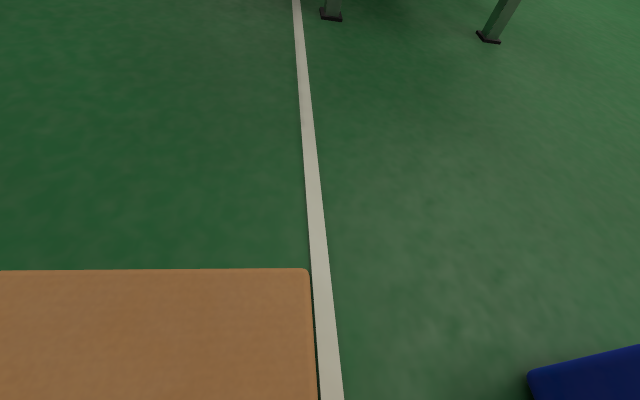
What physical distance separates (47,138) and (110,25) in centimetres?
59.0

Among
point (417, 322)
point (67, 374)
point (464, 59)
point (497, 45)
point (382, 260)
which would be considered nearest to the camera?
point (67, 374)

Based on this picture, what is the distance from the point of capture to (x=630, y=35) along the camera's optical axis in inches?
81.14

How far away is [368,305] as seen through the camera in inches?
25.33

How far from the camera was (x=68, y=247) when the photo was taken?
0.613 meters

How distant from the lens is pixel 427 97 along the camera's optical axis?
1.171 m

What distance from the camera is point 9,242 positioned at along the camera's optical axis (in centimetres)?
60.0

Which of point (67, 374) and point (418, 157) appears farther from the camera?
point (418, 157)

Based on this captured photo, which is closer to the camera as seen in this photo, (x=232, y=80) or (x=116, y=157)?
(x=116, y=157)

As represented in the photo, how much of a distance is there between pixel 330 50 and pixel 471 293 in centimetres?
104.1

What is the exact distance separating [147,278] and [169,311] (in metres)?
0.046

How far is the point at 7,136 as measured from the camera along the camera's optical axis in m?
0.747

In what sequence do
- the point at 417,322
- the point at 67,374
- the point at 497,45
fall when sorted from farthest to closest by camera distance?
the point at 497,45, the point at 417,322, the point at 67,374

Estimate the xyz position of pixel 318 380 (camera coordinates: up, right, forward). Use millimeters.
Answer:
(-319, -3, 546)

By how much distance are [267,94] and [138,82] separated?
0.389 m

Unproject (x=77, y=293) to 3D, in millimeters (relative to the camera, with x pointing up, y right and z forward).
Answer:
(-94, -243, 310)

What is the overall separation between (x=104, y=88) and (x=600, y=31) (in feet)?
9.165

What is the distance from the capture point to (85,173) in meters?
0.721

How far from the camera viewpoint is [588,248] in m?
0.843

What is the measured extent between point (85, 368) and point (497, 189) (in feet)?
3.286

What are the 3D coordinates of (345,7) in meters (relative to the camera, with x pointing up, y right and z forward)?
(0.967, 0.128, 1.552)

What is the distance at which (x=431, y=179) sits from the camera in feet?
2.965

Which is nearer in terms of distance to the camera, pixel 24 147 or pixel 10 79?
pixel 24 147
